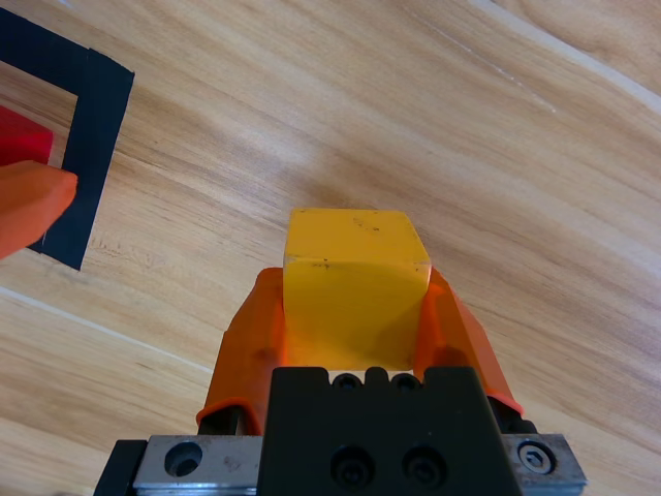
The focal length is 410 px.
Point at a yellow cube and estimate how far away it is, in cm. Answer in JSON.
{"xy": [356, 264], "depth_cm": 11.4}
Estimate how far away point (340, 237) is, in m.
0.126
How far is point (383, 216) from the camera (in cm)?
14.1
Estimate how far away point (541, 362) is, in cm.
22.2
